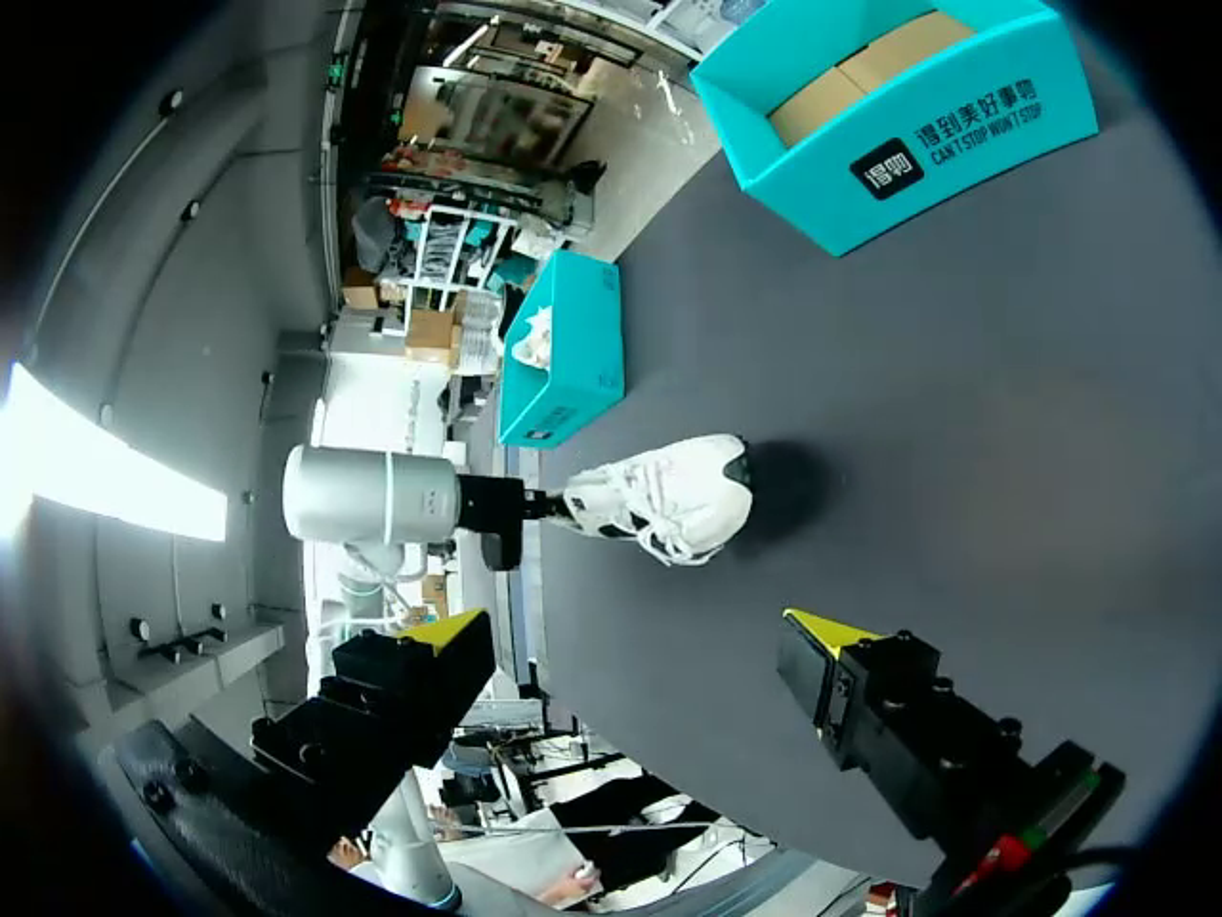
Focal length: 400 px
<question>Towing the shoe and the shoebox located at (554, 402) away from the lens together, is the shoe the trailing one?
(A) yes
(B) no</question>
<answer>(A)</answer>
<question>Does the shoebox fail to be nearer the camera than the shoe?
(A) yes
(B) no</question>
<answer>(A)</answer>
